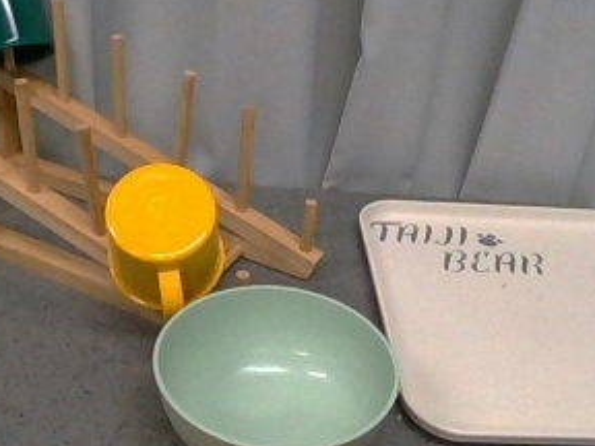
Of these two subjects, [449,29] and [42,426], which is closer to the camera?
[42,426]

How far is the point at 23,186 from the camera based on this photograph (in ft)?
1.939

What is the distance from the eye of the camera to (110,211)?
49.8cm

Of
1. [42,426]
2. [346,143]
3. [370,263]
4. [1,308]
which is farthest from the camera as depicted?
[346,143]

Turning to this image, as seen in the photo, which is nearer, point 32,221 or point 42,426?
point 42,426

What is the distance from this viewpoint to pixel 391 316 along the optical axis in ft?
1.961

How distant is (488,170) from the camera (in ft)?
2.458

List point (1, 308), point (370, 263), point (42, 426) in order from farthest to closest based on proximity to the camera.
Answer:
point (370, 263)
point (1, 308)
point (42, 426)

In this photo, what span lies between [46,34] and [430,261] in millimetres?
360

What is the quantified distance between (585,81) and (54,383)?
0.492 meters

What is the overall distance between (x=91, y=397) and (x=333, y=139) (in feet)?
1.141

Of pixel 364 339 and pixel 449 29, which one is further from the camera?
pixel 449 29

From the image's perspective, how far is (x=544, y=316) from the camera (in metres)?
0.622

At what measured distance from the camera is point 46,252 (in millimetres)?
612

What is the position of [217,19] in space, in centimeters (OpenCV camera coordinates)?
(-6.6, -16.6, 68.0)

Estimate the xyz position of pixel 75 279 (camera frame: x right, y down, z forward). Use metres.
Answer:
(-0.163, 0.042, 0.594)

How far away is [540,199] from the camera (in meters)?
0.767

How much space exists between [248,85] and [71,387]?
31.5 cm

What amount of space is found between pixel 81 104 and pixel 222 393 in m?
0.307

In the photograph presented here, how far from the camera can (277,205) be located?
731 millimetres

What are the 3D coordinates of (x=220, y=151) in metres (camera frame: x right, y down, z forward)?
(-0.070, -0.063, 0.738)

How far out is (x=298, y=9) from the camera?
2.213 ft

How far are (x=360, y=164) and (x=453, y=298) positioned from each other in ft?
0.572
